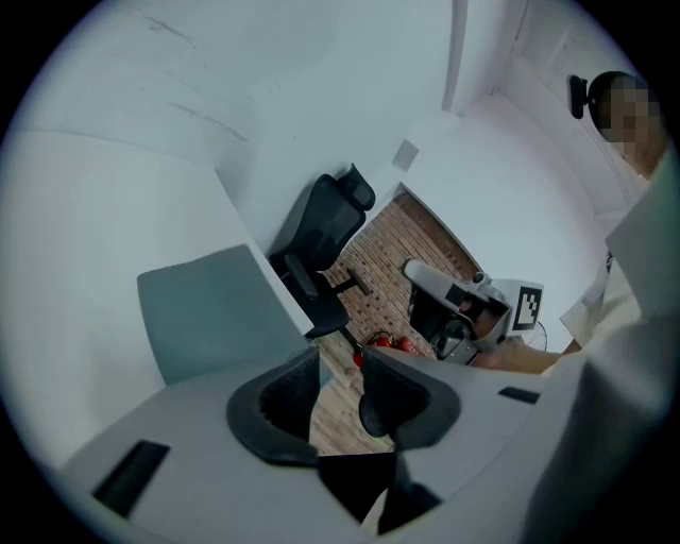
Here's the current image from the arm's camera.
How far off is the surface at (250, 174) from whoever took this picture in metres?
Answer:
0.51 m
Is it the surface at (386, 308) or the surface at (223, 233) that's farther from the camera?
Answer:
the surface at (386, 308)
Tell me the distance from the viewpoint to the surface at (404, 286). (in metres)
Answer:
1.37 m
